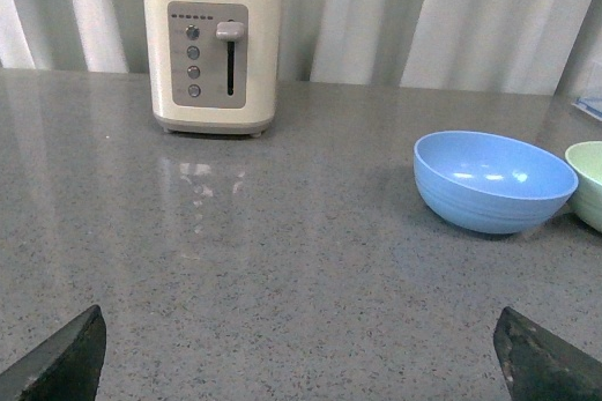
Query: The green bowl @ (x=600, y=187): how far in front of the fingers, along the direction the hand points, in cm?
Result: I'd say 26.5 cm.
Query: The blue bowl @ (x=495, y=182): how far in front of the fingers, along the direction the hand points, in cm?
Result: I'd say 33.4 cm.
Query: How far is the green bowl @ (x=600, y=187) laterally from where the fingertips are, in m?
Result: 0.278 m to the right, approximately.
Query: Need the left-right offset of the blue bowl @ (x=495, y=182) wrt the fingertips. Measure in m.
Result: 0.229 m to the right, more or less.
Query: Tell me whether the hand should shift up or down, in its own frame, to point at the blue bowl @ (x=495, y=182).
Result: It's down in the gripper's frame.
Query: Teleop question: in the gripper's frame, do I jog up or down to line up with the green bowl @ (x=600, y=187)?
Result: It's down.
